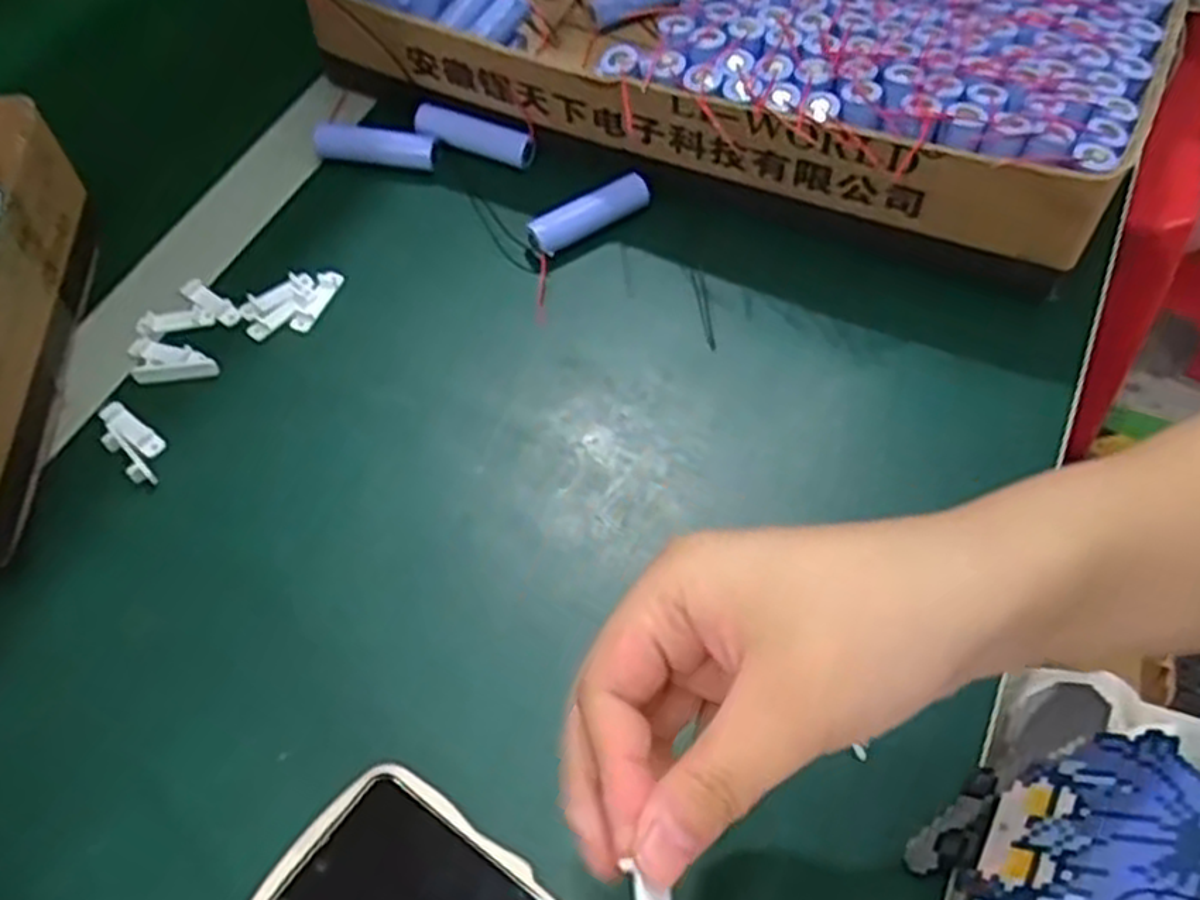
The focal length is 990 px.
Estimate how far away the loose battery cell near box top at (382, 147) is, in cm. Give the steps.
Edges: (312, 138), (434, 154)
Actual span ≈ 6.5 cm
Apparent span = √((434 − 312)² + (154 − 138)²) = 123 px
Distance from the camera = focal length × actual span / apparent span = 990 × 6.5 / 123 = 52.3 cm
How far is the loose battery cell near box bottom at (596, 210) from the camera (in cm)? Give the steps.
Edges: (530, 244), (648, 185)
Actual span ≈ 6.6 cm
Apparent span = √((648 − 530)² + (244 − 185)²) = 132 px
Distance from the camera = focal length × actual span / apparent span = 990 × 6.6 / 132 = 49.5 cm
